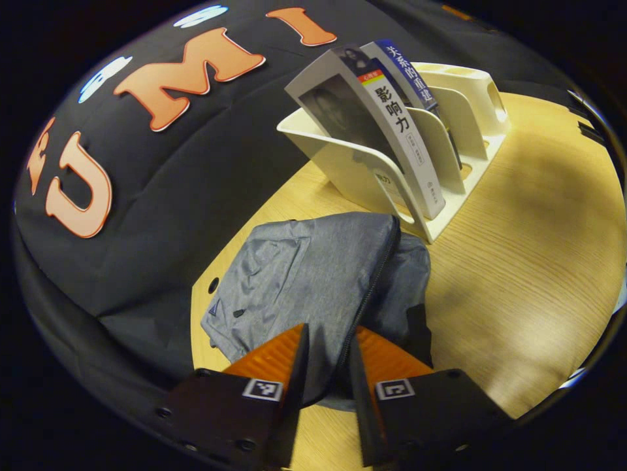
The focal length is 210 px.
Q: depth from camera for the spot at (224,213)
A: 591 mm
Q: How far do you reckon the white bookshelf at (462,130) is from the white-spined book at (400,134)?
A: 163 mm
Q: how far past the spot at (252,362) is the white-spined book at (400,134), depth-wise
A: 79 mm
Q: Distance of the spot at (341,117) from the lens?
A: 210 mm
Q: How far off is the white bookshelf at (462,130) from whoever took this picture?
A: 213 mm
Q: Which one's further back, the spot at (379,371) or the spot at (412,224)?
A: The spot at (412,224)
